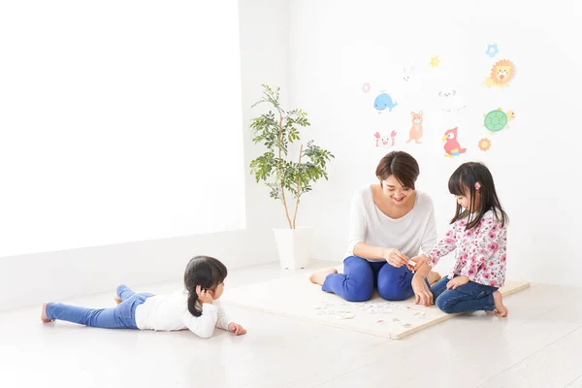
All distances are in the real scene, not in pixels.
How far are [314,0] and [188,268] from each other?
9.48 ft

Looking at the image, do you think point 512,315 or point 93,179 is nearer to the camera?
point 512,315

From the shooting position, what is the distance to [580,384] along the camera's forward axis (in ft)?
6.25

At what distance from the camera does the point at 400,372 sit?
2.07 m

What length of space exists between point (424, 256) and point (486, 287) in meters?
0.32

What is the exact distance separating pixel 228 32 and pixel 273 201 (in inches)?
52.9

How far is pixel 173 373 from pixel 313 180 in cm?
246

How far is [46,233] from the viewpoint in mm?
3812

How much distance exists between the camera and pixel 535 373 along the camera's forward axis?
79.2 inches

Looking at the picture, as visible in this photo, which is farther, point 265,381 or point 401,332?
point 401,332

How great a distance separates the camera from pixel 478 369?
208 cm

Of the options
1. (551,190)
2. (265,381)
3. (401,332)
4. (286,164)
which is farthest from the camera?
(286,164)

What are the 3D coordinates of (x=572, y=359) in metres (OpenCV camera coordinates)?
(1.00, 0.59, 2.16)

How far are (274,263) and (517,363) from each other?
2.73 meters

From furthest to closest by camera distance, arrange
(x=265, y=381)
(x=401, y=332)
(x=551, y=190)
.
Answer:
(x=551, y=190), (x=401, y=332), (x=265, y=381)

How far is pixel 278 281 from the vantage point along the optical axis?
3.75 metres

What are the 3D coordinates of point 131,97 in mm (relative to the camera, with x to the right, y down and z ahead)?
(-1107, -670, 4215)

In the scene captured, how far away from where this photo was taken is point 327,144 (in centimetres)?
467

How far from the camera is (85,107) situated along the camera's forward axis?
3965 millimetres

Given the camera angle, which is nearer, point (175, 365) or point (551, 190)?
point (175, 365)

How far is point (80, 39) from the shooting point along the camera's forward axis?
3.94 meters

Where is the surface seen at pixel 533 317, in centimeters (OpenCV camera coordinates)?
(110, 56, 277)

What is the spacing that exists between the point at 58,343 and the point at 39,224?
1.44 meters
